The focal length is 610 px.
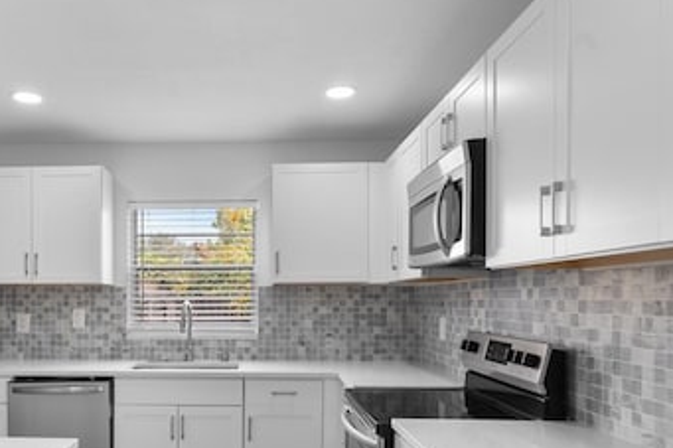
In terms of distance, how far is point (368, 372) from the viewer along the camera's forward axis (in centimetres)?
337

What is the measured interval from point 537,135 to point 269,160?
256 centimetres

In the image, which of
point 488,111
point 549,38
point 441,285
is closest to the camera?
point 549,38

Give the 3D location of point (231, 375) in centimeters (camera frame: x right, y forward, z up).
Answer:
(-58, 326, -84)

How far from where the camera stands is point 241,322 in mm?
3949

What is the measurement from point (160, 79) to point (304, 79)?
0.66 metres

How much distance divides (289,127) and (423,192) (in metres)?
1.42

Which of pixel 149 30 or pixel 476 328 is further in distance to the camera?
pixel 476 328

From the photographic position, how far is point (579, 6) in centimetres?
151

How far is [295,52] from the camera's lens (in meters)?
2.55

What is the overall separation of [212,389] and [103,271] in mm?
982

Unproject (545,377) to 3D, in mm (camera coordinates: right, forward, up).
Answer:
(668, 2107, -513)

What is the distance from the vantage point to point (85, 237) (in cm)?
344

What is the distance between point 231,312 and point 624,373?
2.57m

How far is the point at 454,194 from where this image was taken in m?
2.11

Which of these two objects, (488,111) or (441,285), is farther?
(441,285)

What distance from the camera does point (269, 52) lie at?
8.30 feet

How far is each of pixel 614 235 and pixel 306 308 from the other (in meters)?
2.79

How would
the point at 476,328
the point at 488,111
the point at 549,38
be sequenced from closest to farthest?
the point at 549,38
the point at 488,111
the point at 476,328

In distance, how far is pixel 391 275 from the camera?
10.9 feet

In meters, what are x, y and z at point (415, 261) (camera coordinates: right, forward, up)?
(0.31, 2.63, -0.16)

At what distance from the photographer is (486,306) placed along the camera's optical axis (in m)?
2.91
